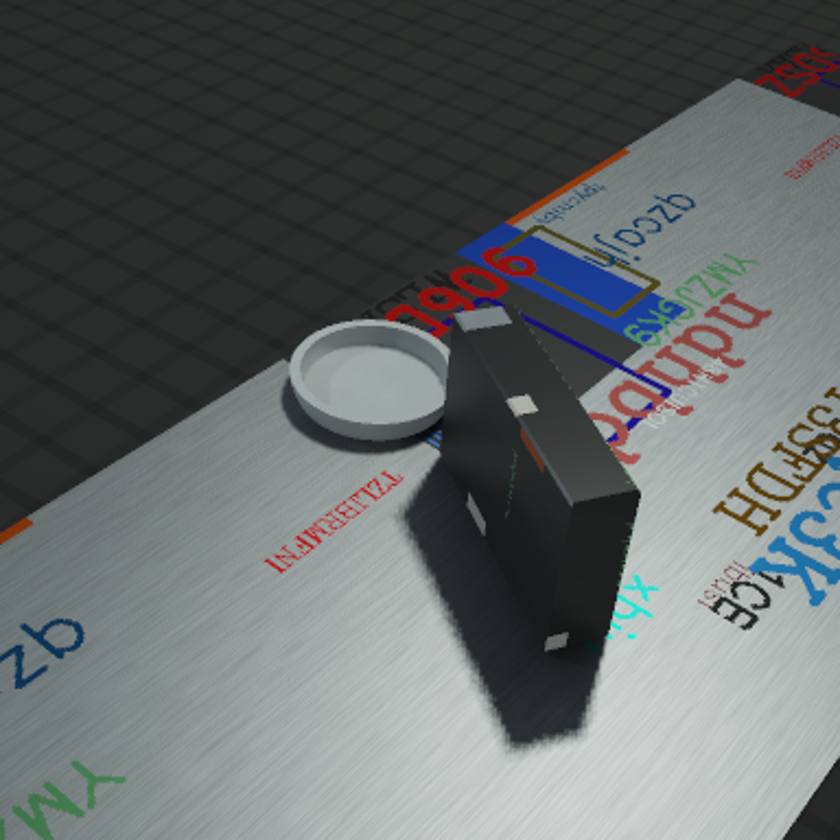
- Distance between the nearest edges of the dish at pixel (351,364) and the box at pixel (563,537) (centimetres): 1
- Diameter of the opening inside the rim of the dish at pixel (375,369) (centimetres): 5
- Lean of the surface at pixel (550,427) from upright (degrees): 90
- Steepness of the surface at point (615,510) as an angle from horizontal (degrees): 90
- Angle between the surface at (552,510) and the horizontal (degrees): 90
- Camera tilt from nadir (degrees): 50
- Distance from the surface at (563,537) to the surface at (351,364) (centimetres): 14
